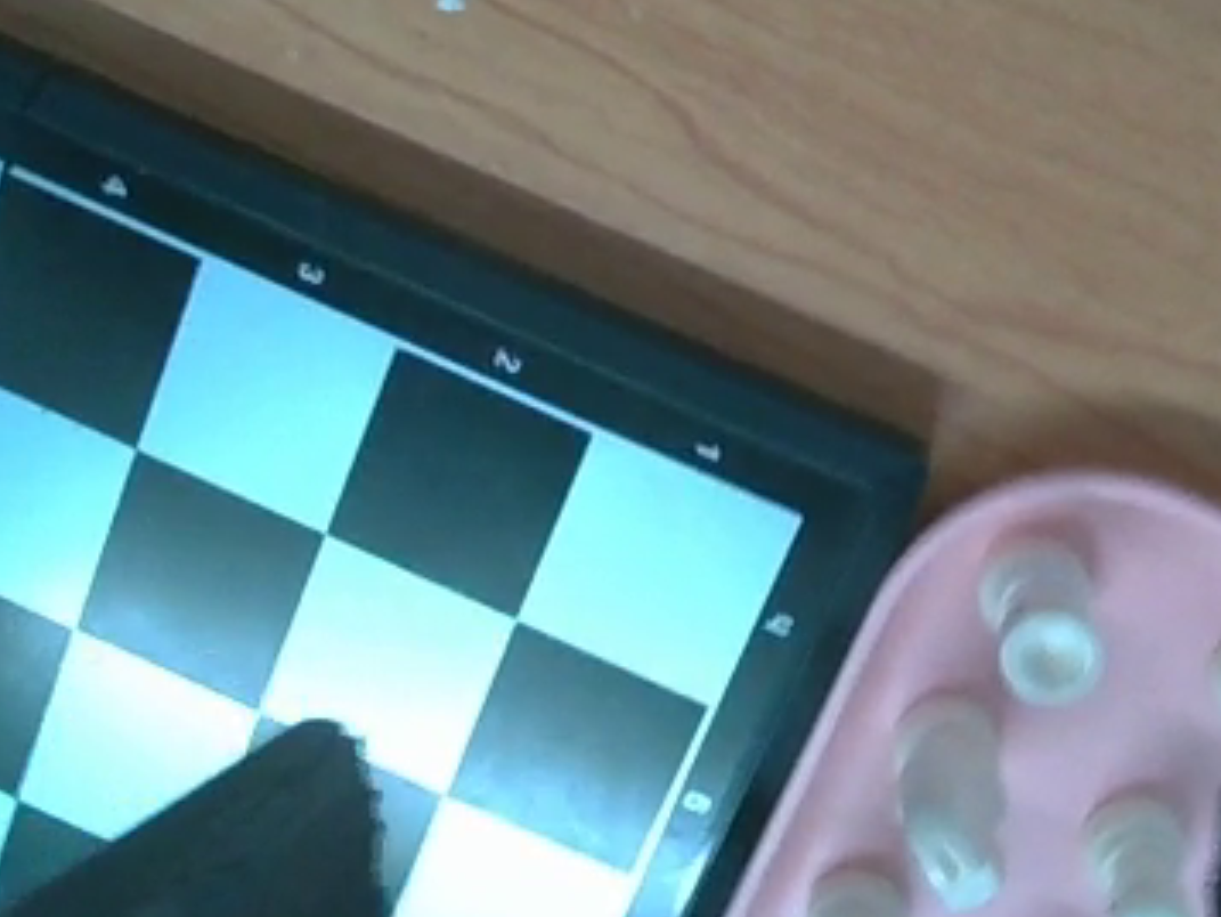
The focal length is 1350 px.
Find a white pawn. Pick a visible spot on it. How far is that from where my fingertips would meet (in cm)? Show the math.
Where the fingertips would meet: at (810, 811), depth ≈ 9.5 cm
White pawn: at (949, 740), depth ≈ 20.0 cm
Forward = object depth - fingertip depth = 20.0 - 9.5 = 10.5 cm
Right of the fingertips ≈ 2.2 cm
Down from the fingertips ≈ 2.7 cm
Straight-line distance = sqrt(forward^2 + right^2 + down^2) = sqrt(10.5^2 + 2.2^2 + 2.7^2) = 11.1 cm
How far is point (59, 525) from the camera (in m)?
0.205
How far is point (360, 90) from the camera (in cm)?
20.7
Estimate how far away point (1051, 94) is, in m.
0.198
